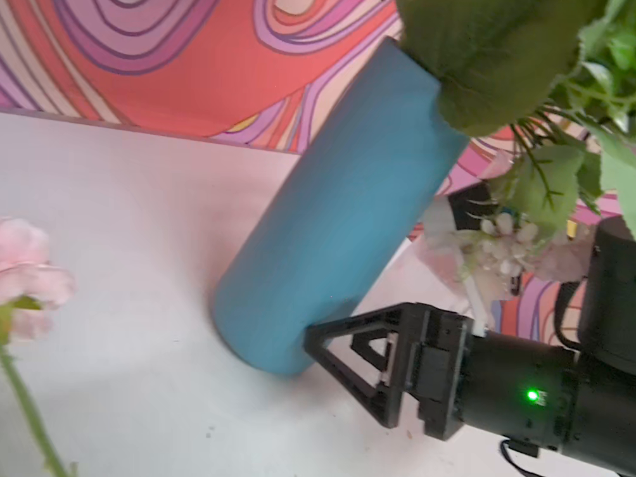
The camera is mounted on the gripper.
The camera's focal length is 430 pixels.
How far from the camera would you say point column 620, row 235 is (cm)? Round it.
About 19cm.

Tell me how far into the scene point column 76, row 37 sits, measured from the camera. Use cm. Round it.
It's roughly 40cm from the lens.

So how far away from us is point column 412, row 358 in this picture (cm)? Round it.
It's roughly 23cm from the lens.

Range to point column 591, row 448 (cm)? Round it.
I'd estimate 21cm.

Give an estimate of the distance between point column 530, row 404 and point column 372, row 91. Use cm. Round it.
Around 18cm, point to point.

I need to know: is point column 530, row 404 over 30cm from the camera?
No.

